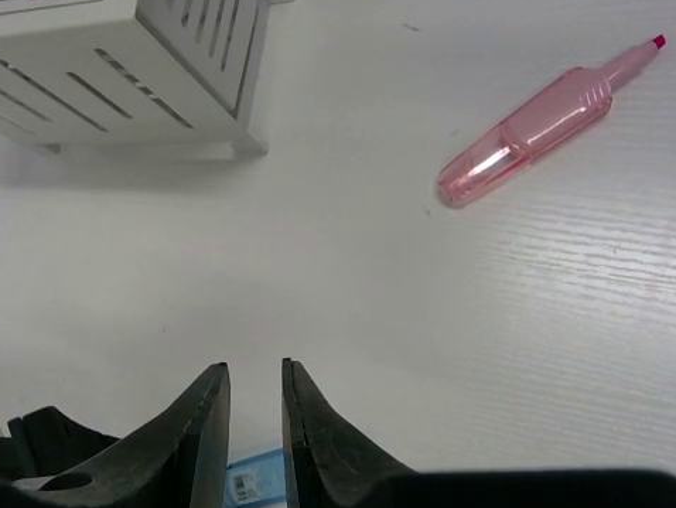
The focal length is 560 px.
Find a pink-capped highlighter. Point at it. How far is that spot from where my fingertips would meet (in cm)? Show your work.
Where the fingertips would meet: at (254, 375), depth ≈ 14.9 cm
Pink-capped highlighter: at (577, 99), depth ≈ 25.5 cm
Ahead = object depth − fingertip depth = 25.5 − 14.9 = 10.6 cm
Right of the fingertips ≈ 14.5 cm
Down from the fingertips ≈ -11.3 cm
Distance = √(ahead² + right² + down²) = √(10.6² + 14.5² + (-11.3)²) = 21.2 cm
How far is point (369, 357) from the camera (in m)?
0.29
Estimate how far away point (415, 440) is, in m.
0.27
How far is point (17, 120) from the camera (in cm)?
34.8
